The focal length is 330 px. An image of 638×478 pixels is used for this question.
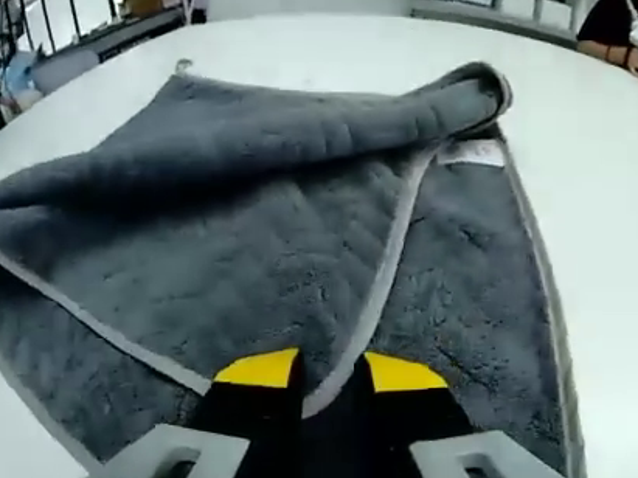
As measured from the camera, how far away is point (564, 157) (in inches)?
8.65

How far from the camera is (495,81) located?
19.4 centimetres

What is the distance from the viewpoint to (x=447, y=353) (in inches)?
4.75

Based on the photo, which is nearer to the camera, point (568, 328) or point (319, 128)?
point (568, 328)

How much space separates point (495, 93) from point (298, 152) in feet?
0.504

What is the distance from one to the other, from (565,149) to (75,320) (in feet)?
1.261

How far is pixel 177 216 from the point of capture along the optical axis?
0.591ft

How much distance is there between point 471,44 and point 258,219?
1.862 feet

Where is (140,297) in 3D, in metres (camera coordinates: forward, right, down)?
(0.148, -0.090, 0.031)

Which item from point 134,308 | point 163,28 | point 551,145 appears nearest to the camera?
point 134,308

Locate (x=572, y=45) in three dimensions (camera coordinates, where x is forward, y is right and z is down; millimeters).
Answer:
(1555, 1872, -1356)

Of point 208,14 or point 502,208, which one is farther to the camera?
point 208,14

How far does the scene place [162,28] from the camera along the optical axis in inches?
78.42

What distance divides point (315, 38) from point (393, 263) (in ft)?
1.713

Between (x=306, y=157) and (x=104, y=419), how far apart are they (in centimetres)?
17.3

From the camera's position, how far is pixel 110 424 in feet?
0.335

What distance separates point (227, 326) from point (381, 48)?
0.477 m

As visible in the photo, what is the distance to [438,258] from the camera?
0.154m

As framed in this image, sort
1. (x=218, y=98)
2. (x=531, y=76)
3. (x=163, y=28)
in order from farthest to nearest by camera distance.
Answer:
(x=163, y=28) → (x=531, y=76) → (x=218, y=98)

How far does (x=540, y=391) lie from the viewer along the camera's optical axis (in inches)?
3.96

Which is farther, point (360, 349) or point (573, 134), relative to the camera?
point (573, 134)

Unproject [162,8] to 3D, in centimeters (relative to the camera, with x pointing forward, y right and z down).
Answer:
(218.1, -144.7, -204.1)

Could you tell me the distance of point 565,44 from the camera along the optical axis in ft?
5.161
